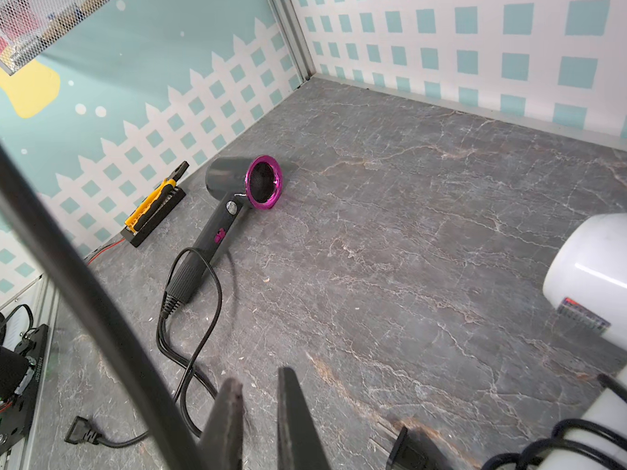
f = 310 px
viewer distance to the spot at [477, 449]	241 mm
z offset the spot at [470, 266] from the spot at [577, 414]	82 mm
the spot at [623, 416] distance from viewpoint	193 mm
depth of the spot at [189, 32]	603 mm
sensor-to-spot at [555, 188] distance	340 mm
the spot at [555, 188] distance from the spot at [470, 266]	107 mm
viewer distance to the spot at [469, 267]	320 mm
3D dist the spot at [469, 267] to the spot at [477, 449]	137 mm
